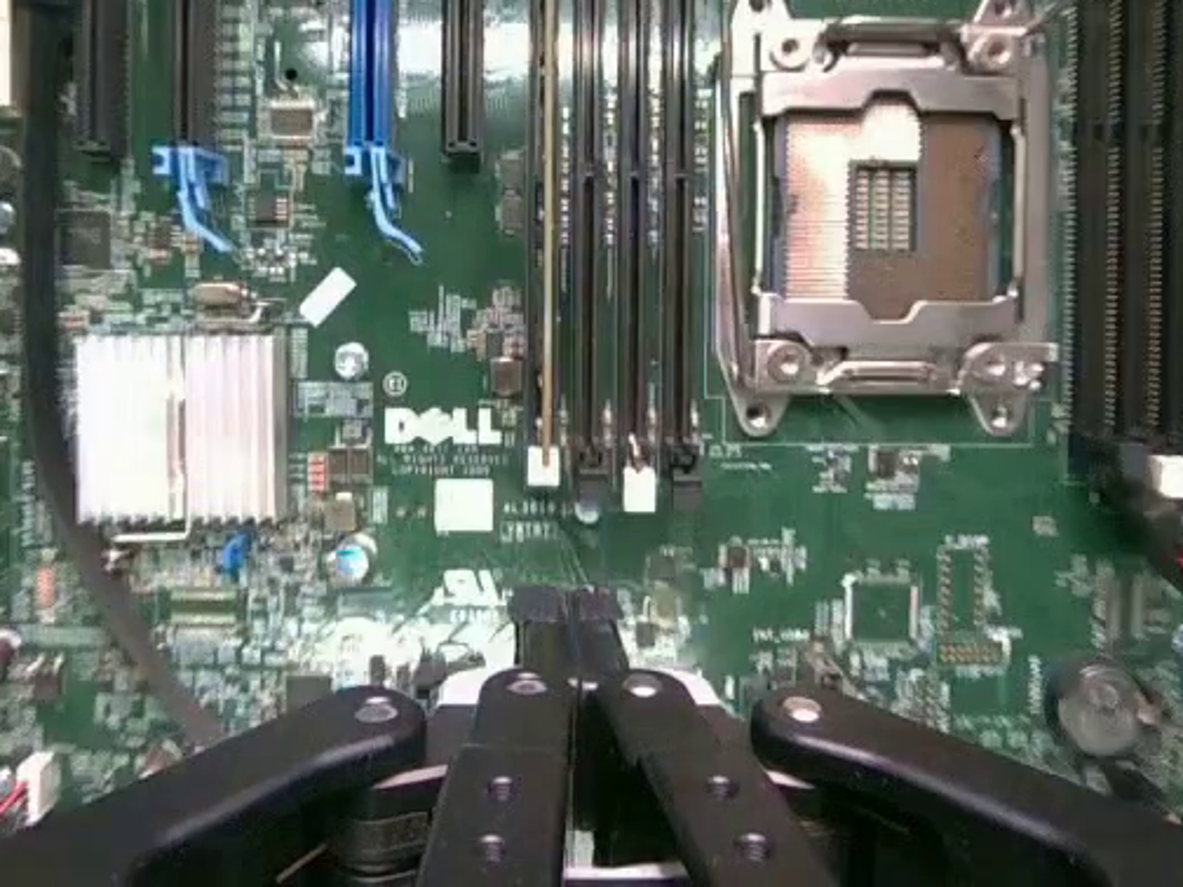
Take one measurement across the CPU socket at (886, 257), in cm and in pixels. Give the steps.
Actual size ≈ 8.4 cm
Edges: (886, 19), (886, 393)
Size in the image = 393 - 19 = 374 px
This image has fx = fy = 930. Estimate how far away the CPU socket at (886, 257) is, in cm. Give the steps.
Distance = focal length · actual size / size in the image = 930 · 8.4 / 374 = 20.9 cm
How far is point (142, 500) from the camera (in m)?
0.204
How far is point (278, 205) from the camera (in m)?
0.212
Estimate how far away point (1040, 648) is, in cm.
21.5
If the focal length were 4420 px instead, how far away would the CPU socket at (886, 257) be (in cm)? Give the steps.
Distance = focal length · actual size / size in the image = 4420 · 8.4 / 374 = 99.3 cm
